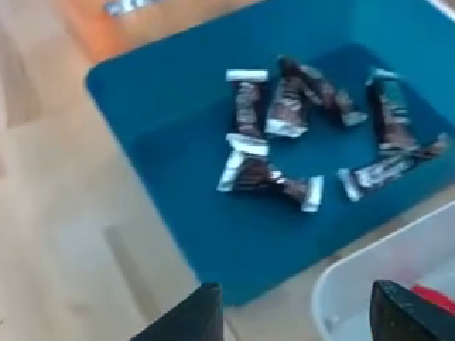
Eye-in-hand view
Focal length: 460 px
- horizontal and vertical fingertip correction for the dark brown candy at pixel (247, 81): 25 mm to the left, then 36 mm up
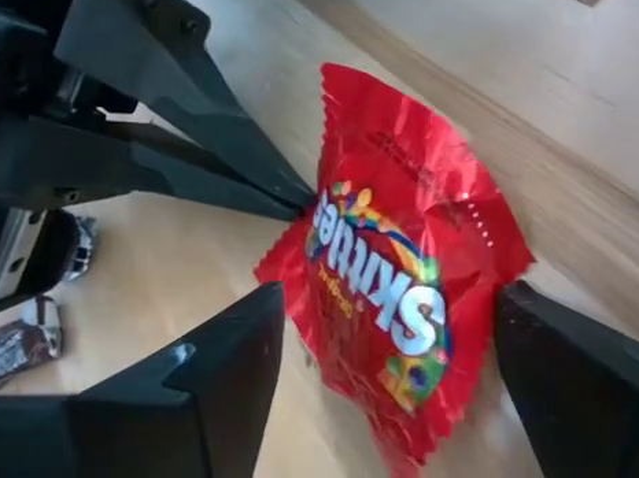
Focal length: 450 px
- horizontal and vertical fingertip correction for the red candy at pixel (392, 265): 2 mm to the left, then 11 mm up
